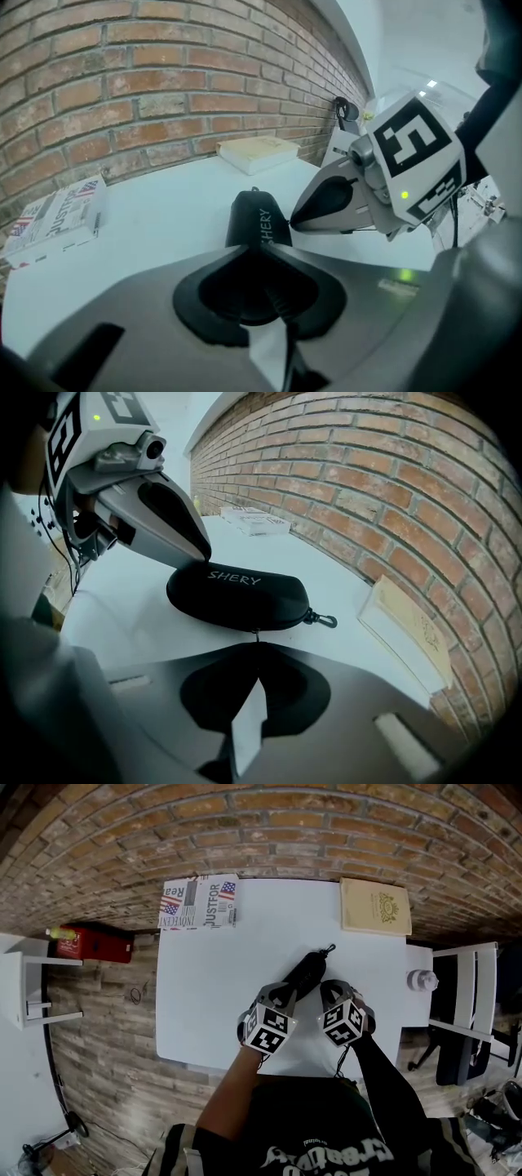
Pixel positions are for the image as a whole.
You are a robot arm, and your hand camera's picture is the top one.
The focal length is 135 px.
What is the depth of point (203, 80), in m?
0.29
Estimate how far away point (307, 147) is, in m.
0.81
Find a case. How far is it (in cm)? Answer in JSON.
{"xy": [259, 219], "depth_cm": 14.4}
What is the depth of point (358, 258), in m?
0.15
